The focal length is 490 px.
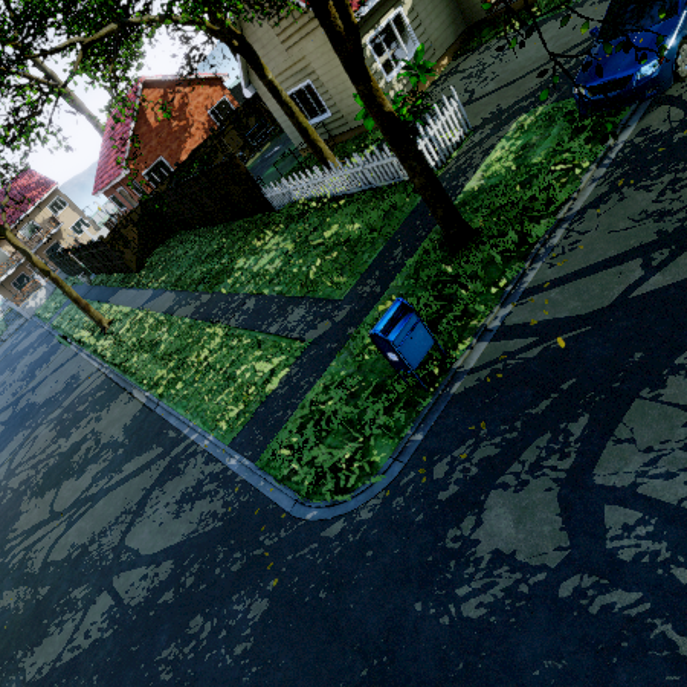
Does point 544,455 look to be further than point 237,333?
No

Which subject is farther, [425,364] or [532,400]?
[425,364]

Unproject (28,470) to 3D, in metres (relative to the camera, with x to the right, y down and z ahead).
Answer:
(-10.72, 4.37, 16.26)

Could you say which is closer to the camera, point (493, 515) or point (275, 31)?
point (493, 515)

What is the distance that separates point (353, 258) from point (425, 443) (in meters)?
6.42

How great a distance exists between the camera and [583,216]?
821 cm

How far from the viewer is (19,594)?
10.7 metres

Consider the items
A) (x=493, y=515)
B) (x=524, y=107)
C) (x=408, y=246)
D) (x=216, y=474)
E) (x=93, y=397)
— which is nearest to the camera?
(x=493, y=515)

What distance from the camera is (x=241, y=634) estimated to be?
623 cm

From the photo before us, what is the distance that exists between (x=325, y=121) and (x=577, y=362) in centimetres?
1624

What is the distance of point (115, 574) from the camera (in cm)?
894

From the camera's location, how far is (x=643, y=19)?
10.3 metres

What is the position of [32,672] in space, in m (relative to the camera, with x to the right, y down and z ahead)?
(-5.63, 5.97, 8.34)

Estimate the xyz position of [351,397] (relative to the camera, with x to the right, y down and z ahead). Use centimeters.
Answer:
(15, 96, 841)

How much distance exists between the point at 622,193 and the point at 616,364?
361 cm

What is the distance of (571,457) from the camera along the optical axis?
210 inches

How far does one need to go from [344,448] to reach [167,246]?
22215 millimetres

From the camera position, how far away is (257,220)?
19443 mm

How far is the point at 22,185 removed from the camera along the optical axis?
56.8 metres

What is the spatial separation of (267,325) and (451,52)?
13025 mm

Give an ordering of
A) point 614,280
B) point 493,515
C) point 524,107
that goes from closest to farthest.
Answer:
point 493,515, point 614,280, point 524,107

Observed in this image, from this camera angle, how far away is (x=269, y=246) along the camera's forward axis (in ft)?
53.6

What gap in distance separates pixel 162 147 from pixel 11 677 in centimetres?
3447
